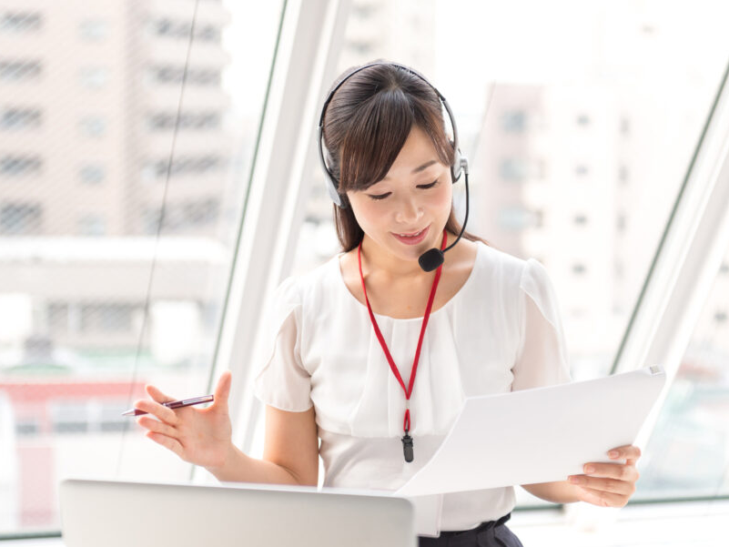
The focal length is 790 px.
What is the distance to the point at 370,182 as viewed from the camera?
4.34 feet

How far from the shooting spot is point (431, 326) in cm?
145

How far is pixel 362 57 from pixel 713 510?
6.88 feet

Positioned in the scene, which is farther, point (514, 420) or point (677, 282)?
point (677, 282)

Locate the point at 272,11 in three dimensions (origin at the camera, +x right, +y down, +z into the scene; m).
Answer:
(-0.25, -0.70, 2.10)

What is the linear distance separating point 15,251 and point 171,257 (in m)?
0.41

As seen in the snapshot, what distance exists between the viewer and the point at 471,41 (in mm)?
2266

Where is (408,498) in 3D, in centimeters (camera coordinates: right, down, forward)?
(4, 23, 81)

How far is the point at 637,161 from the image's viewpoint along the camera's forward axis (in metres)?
2.58

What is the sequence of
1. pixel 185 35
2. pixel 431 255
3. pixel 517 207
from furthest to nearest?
pixel 517 207
pixel 185 35
pixel 431 255

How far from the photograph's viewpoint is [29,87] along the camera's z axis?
1.99 meters

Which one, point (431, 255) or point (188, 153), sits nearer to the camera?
point (431, 255)

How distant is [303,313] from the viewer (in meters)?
1.49

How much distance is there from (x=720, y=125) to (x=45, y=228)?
79.5 inches

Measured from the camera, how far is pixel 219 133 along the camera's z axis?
7.11 feet

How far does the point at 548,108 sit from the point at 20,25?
60.2 inches

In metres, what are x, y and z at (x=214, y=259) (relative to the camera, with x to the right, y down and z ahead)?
(-0.43, -0.04, 2.26)

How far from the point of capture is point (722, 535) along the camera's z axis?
2791mm

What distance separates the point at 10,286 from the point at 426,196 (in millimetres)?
1304

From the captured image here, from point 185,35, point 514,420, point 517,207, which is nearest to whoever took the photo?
point 514,420

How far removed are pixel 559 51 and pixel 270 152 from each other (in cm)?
94

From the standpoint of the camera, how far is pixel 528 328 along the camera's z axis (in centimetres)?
143

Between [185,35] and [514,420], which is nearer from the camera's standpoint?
[514,420]
